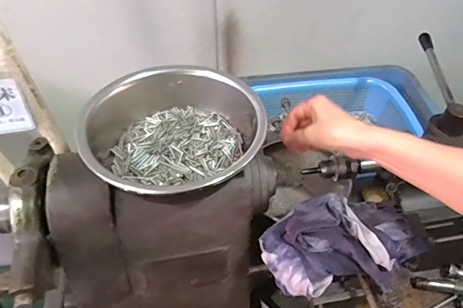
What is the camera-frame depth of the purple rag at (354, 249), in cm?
46.7
